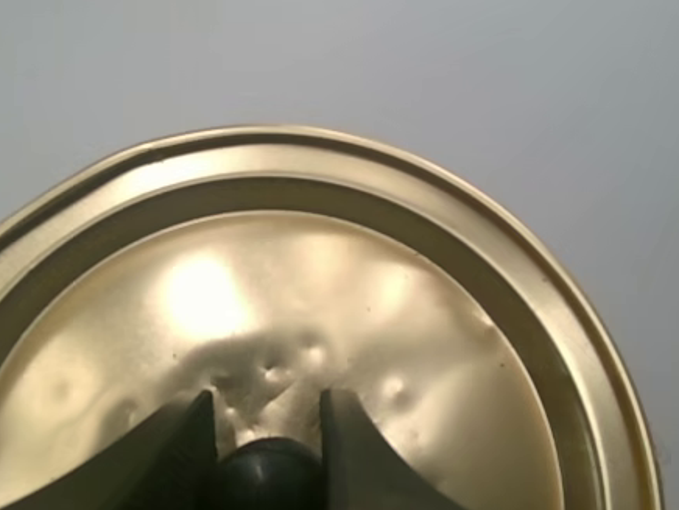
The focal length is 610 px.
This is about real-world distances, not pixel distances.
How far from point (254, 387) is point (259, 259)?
3.1cm

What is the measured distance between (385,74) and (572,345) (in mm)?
249

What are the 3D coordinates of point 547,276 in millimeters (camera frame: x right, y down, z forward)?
(49, 5, 142)

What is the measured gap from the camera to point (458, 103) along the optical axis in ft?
1.168

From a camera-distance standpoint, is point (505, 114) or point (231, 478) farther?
point (505, 114)

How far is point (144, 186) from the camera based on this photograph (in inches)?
5.64

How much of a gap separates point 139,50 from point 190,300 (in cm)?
23.8

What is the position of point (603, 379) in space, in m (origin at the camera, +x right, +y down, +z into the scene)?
(0.060, 0.028, 0.136)

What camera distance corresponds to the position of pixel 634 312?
0.373 meters

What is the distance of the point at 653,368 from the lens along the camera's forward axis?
0.377 metres

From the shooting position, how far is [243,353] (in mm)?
144

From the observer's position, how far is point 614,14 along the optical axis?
1.210ft

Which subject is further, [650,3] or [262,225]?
[650,3]

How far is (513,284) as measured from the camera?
14.3 centimetres

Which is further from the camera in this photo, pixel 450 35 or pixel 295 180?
pixel 450 35

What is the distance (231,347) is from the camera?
0.144 meters

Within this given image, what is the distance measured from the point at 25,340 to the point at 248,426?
0.057 metres

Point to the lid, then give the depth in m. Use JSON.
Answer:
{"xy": [293, 283], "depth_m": 0.149}
